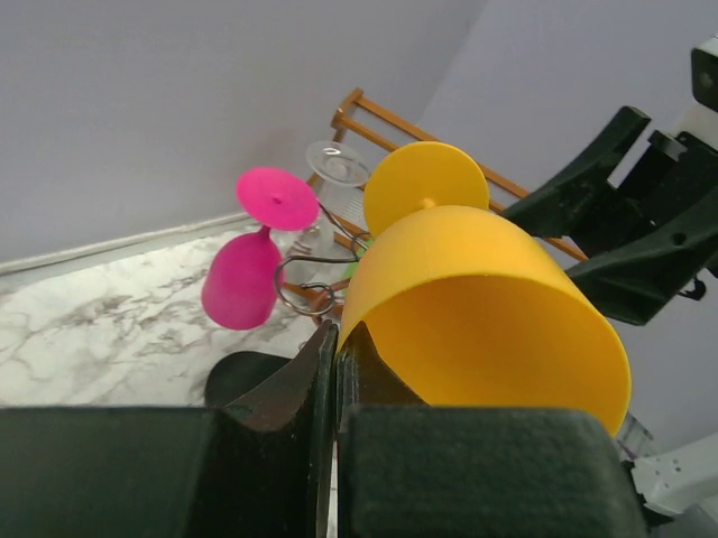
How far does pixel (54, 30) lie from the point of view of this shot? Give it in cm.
approximately 44.1cm
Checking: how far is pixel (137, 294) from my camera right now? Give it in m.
approximately 0.649m
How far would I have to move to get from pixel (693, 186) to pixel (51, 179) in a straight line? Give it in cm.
approximately 67.3cm
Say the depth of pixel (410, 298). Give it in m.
approximately 0.187m
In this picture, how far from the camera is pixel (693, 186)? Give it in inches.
approximately 10.5in
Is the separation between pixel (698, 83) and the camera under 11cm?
no
